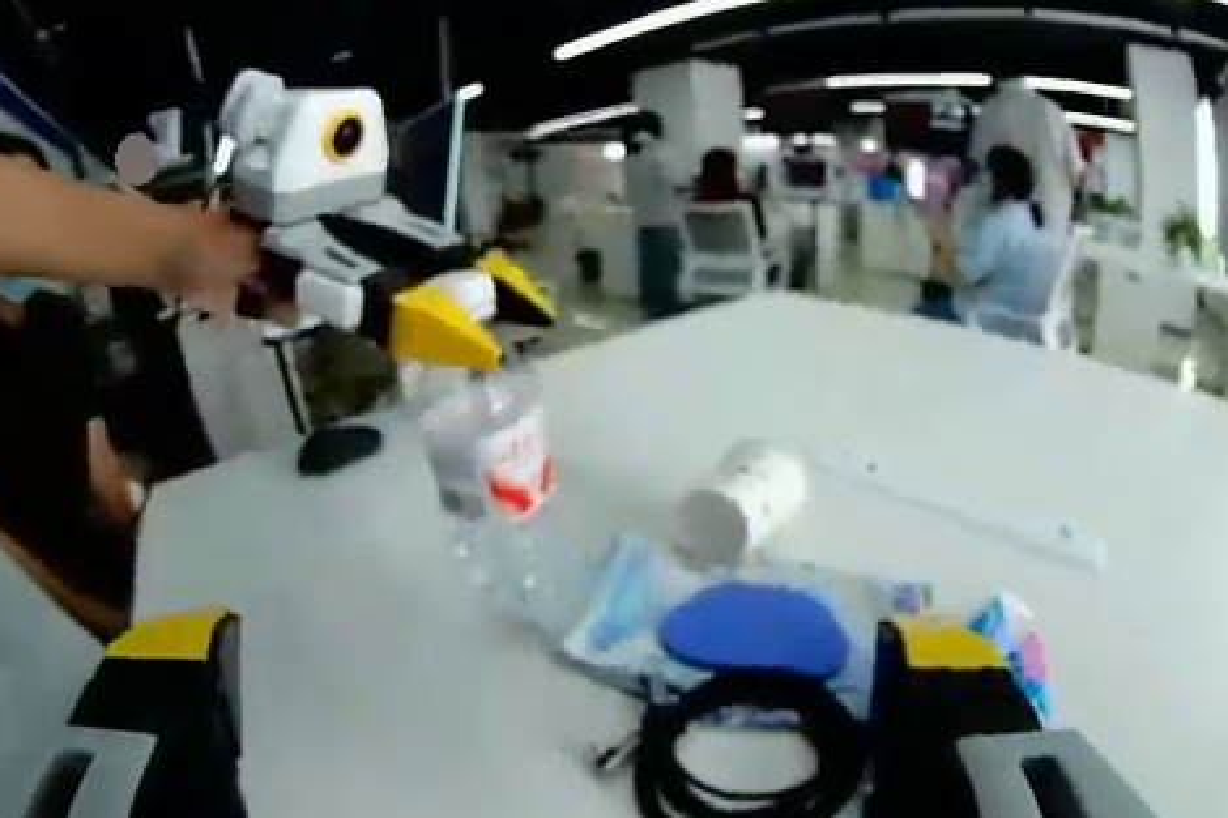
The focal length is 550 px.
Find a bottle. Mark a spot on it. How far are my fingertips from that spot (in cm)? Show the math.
Where the fingertips would meet: pixel (594, 605), depth: about 12.8 cm
Bottle: pixel (484, 422), depth: about 24.2 cm
Ahead = object depth - fingertip depth = 24.2 - 12.8 = 11.4 cm
Right of the fingertips: about -3.9 cm
Down from the fingertips: about -3.7 cm
Straight-line distance = sqrt(ahead^2 + right^2 + down^2) = sqrt(11.4^2 + (-3.9)^2 + (-3.7)^2) = 12.6 cm
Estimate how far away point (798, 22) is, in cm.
398.8
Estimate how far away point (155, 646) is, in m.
0.073
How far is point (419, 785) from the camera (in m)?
0.213
